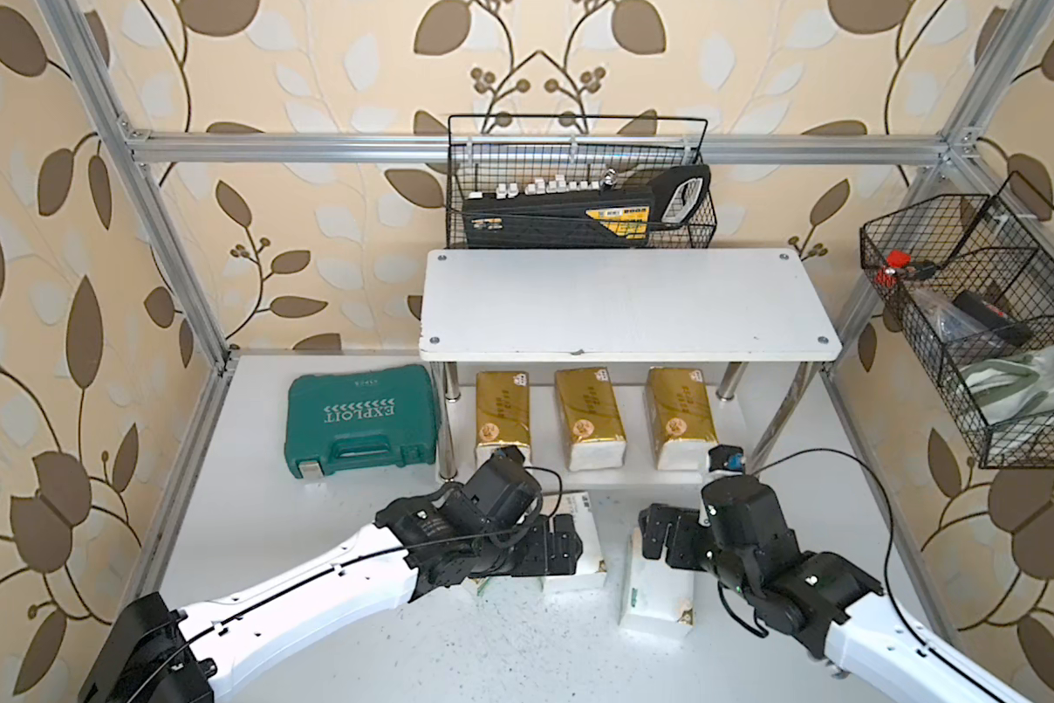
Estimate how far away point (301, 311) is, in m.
1.192
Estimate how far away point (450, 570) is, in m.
0.569
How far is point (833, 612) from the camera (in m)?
0.541
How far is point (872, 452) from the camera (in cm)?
114.6
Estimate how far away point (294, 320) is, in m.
1.210
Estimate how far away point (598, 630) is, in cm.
89.6
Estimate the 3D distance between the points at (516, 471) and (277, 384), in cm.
71.7
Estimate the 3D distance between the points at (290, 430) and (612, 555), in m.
0.553
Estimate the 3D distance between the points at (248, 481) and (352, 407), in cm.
20.9
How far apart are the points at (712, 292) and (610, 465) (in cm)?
29.7
